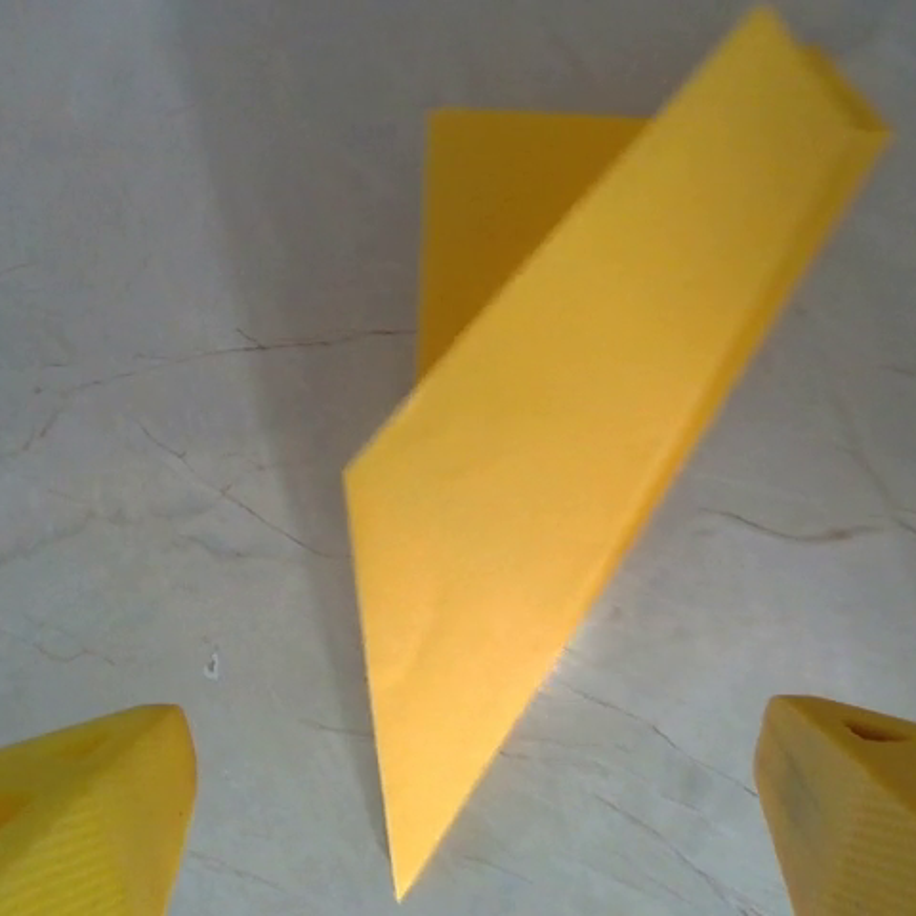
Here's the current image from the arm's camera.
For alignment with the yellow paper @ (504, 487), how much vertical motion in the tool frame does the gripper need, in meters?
0.008 m up
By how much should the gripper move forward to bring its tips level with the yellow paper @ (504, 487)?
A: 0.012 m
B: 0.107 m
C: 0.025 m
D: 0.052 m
D: 0.052 m
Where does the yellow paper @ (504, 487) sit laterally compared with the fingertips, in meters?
0.006 m to the right
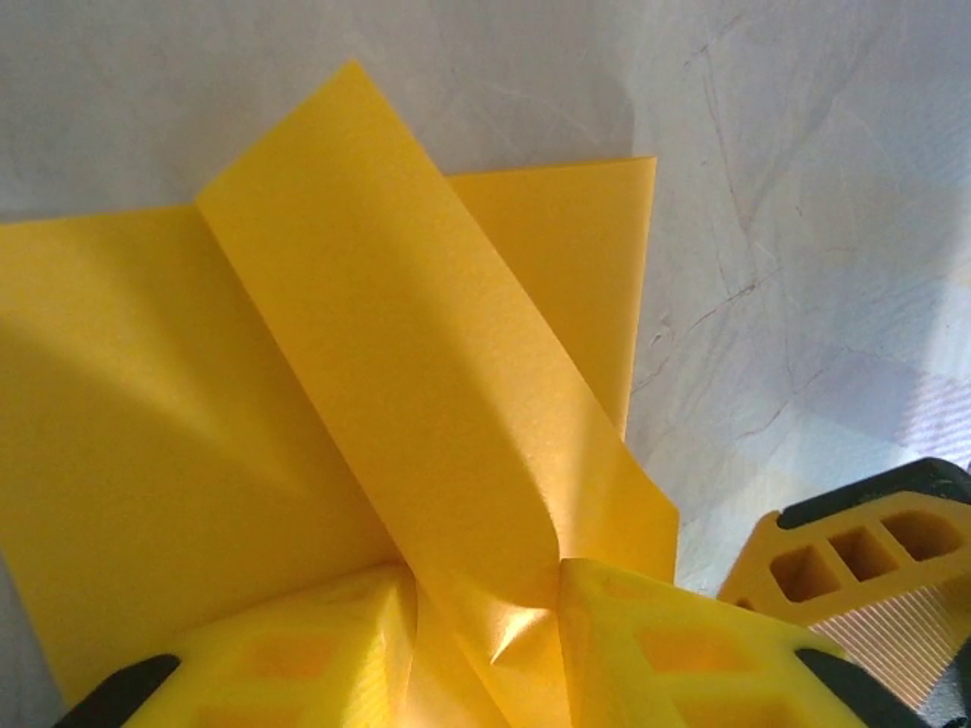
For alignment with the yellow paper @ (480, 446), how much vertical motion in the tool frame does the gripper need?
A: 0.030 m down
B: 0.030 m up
B: 0.030 m up
